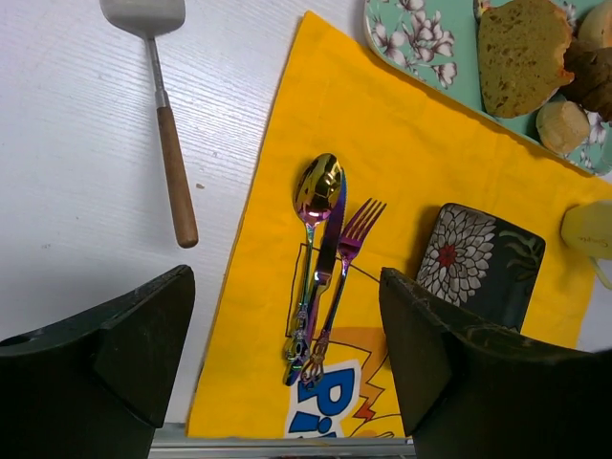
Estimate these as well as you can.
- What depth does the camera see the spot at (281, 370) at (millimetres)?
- around 363 mm
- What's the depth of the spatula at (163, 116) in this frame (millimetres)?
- around 257 mm
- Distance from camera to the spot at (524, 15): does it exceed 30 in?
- no
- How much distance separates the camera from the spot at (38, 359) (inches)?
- around 2.5 in
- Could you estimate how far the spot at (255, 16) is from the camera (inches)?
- around 12.3 in
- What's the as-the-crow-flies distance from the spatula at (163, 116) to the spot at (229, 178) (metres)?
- around 0.080 m
